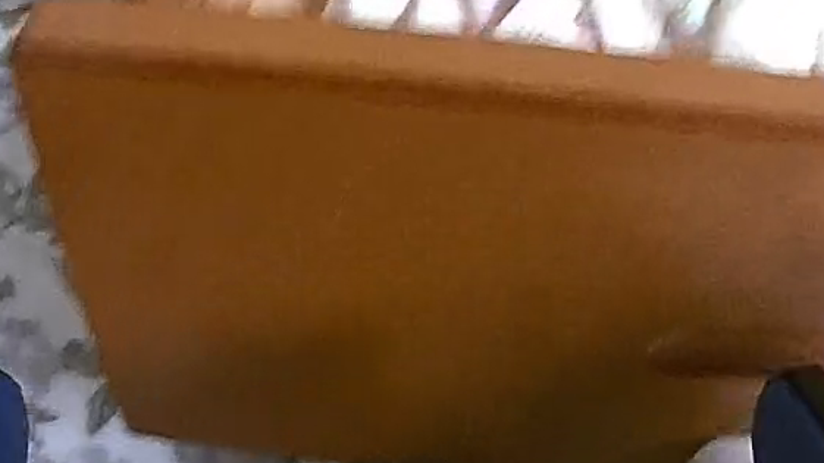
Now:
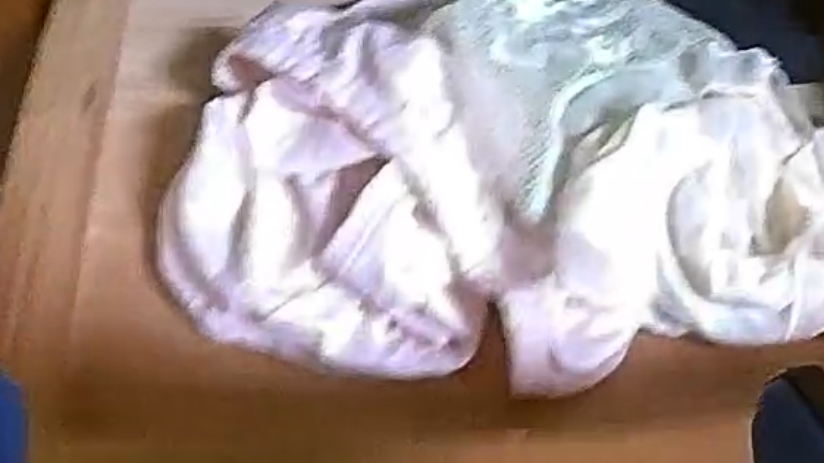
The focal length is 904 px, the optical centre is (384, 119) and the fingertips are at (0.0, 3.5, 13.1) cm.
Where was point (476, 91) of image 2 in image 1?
out of view
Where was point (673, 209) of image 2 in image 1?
[820, 50]
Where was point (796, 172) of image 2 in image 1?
out of view
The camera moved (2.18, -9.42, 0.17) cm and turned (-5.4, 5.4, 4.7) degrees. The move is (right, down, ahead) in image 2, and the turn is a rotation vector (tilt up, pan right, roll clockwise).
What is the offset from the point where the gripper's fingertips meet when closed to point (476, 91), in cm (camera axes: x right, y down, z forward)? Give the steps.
Same point in image 1: out of view, so can't triangulate
Depth by eye ≈ 29.2 cm
Right of the camera = (x − centre x) × depth / focal length = (476 − 384) × 29.2 / 904 = 3.0 cm
Down from the camera = (y − centre y) × depth / focal length = (91 − 119) × 29.2 / 904 = -0.9 cm
From the fingertips = (right, down, depth) − fingertips = (3.0, -0.9, 29.2) − (0.0, 3.5, 13.1) = (3.0, -4.4, 16.1) cm
Would closing now pinch that exact spot? no
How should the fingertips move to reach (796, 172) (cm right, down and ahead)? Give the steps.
Same point in image 1: out of view, so can't triangulate
Depth by eye ≈ 32.2 cm
Right of the camera ≈ 15.9 cm
Down from the camera ≈ 2.1 cm
From the fingertips = (right, down, depth) − fingertips = (15.9, 2.1, 32.2) − (0.0, 3.5, 13.1) = (15.9, -1.4, 19.1) cm
Would closing now pinch that exact spot? no
